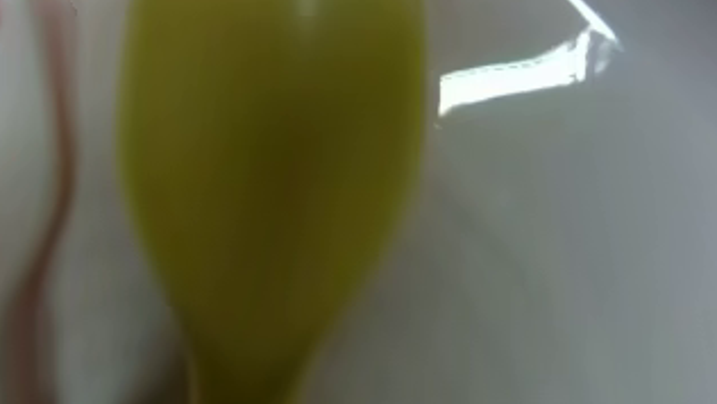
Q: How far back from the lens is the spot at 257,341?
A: about 87 mm
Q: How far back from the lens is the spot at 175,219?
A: about 85 mm
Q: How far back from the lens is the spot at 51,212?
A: about 84 mm
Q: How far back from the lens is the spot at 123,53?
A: about 85 mm
